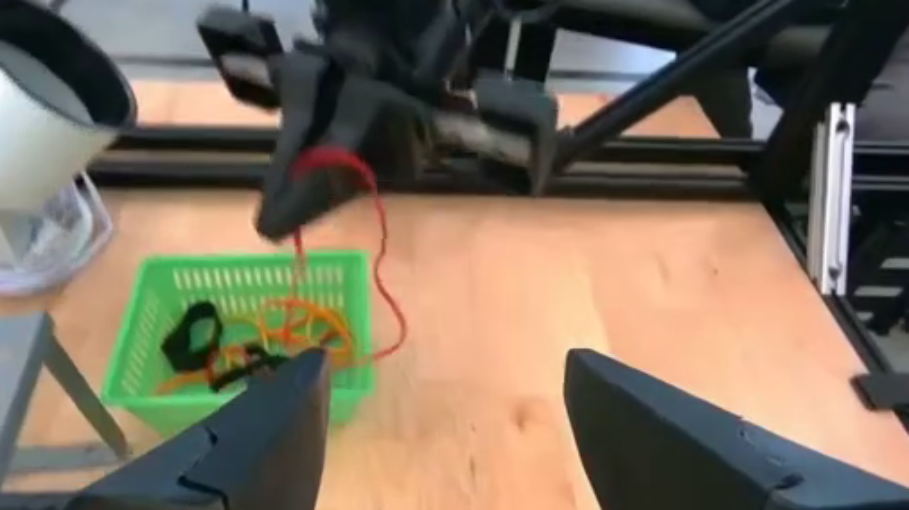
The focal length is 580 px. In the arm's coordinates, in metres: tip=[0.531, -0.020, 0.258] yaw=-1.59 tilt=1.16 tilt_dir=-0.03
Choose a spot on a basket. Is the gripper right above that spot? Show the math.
Basket: at (234, 281)
Going straight down, the gripper lands: below the image
Gap right in the image ~ -0.118 m
Gap up in the image ~ 0.221 m
Image right, in the arm's axes = (cos(yaw), sin(yaw)) = (cos(-1.59), sin(-1.59)) = (-0.019, -1.000)
Image up, in the arm's axes = (-sin(yaw), cos(yaw)) = (1.000, -0.019)
Move = gap right * image right + gap up * image up = -0.118 * (-0.019, -1.000) + 0.221 * (1.000, -0.019) = (0.223, 0.114) m
Goal = tip + move = (0.531, -0.020) + (0.223, 0.114) = (0.754, 0.094) m
Distance to move = sqrt(0.223**2 + 0.114**2) = 0.250 m
Lined up (within 0.02 m)? 0.250 >= 0.02, so no
